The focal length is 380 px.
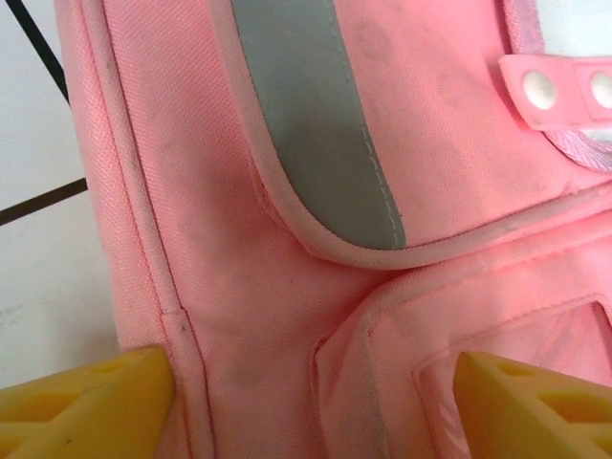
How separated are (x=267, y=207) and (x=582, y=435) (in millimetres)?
79

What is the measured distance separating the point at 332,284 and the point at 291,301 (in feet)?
0.04

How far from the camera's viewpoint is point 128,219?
9.2cm

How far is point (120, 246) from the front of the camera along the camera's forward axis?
0.300 feet

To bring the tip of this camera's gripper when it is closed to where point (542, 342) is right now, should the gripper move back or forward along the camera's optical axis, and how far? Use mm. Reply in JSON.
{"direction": "forward", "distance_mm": 23}

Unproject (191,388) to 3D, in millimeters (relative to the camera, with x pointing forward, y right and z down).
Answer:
(93, -28, 39)

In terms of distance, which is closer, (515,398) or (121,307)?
(515,398)

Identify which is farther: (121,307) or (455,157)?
(455,157)

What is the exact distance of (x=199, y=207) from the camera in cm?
9.7

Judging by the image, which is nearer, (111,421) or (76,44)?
(111,421)

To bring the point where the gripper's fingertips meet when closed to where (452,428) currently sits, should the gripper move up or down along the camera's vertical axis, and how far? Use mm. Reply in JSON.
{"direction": "down", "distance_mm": 21}

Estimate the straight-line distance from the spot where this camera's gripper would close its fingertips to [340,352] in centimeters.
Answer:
1.2

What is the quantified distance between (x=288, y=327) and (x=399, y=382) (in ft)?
0.11

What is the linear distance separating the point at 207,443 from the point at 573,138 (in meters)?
0.14

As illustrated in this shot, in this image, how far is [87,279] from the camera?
105mm

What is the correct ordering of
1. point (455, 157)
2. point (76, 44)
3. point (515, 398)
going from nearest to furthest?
point (515, 398) → point (76, 44) → point (455, 157)

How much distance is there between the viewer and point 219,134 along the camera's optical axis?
10.0 cm

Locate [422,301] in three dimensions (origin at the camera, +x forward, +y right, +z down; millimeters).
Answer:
(106, 33, 20)

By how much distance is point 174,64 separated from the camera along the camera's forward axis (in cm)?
9.7

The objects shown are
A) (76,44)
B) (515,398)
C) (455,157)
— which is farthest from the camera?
(455,157)

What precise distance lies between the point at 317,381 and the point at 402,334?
26 millimetres

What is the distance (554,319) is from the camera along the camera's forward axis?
0.12m

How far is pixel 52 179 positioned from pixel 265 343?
0.250 feet

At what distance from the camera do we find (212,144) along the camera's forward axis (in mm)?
99

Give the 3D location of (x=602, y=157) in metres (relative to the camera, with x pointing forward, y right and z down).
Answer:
(0.124, 0.099, -0.025)

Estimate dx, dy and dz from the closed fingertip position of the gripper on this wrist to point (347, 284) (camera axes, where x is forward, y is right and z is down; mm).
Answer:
(15, 11, -19)

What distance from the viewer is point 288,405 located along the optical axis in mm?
100
